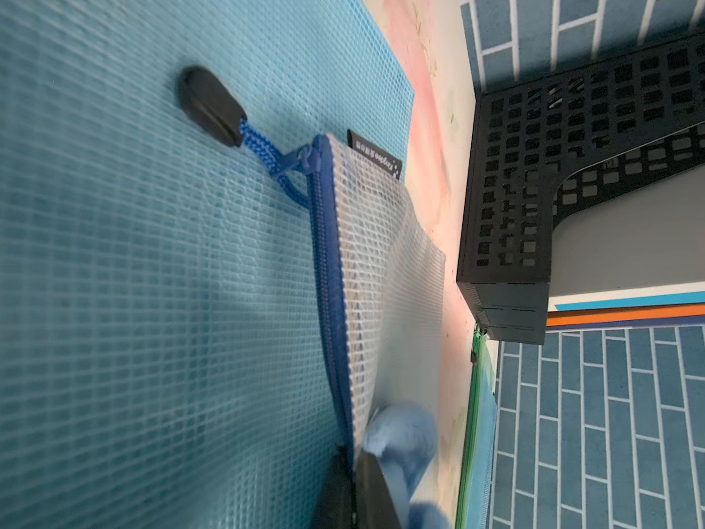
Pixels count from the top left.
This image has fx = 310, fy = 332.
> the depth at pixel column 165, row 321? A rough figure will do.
That's 8 centimetres.
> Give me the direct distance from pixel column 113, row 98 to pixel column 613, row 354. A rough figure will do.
Looks like 89 centimetres.
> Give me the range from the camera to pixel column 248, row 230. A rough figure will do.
About 10 centimetres.
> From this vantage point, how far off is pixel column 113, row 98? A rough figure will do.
Close to 7 centimetres.
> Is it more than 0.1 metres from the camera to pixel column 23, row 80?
no
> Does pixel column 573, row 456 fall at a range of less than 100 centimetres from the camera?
yes
